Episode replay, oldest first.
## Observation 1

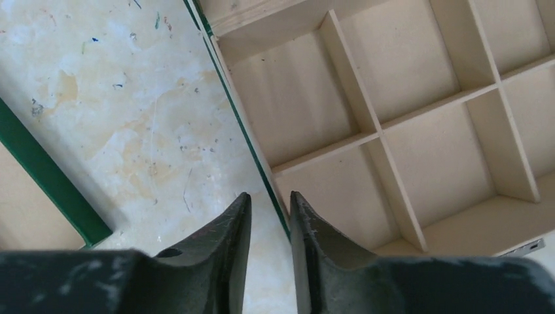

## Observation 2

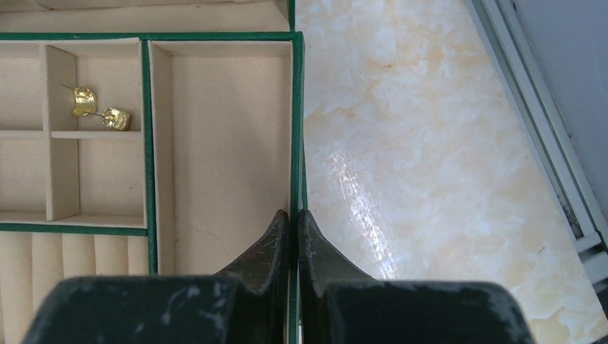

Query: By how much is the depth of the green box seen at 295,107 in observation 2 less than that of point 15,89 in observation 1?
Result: 5.7 centimetres
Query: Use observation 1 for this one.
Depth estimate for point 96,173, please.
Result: 19.9 centimetres
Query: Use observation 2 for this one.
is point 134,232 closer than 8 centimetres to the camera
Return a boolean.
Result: false
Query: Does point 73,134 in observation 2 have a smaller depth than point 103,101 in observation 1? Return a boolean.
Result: true
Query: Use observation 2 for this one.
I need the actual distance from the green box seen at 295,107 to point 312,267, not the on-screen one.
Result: 7.6 centimetres
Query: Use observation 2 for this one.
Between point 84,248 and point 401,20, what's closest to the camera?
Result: point 84,248
